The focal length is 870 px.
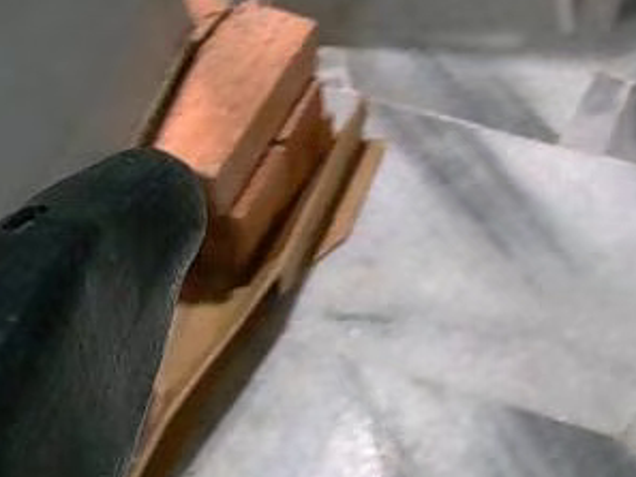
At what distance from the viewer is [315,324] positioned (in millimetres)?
860

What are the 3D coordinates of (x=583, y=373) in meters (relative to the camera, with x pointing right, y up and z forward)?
(0.250, -0.127, 0.816)

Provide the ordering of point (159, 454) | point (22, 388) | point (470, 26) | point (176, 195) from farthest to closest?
point (470, 26) > point (159, 454) > point (176, 195) > point (22, 388)

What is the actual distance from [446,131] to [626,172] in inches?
7.97

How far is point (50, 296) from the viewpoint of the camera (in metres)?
0.07

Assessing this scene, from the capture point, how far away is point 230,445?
2.649 ft

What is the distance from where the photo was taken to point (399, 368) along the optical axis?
0.83 metres

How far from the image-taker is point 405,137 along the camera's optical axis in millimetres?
963

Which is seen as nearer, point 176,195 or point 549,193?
point 176,195

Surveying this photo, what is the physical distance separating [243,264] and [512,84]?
15.25 inches

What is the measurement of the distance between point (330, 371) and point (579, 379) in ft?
0.76

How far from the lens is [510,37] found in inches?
40.53

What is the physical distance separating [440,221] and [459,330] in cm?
12.3

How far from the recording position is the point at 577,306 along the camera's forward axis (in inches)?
33.35

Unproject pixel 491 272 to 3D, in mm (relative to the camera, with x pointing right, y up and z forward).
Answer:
(175, -34, 872)

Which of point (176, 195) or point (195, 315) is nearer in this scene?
point (176, 195)

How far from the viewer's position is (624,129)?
0.95 metres

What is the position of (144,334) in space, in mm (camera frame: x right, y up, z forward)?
(-17, -10, 92)

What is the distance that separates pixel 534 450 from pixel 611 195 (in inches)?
11.31

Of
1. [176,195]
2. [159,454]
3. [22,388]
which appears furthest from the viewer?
[159,454]

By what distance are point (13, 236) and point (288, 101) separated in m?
0.74

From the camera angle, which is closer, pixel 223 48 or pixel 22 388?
pixel 22 388

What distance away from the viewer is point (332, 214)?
907mm
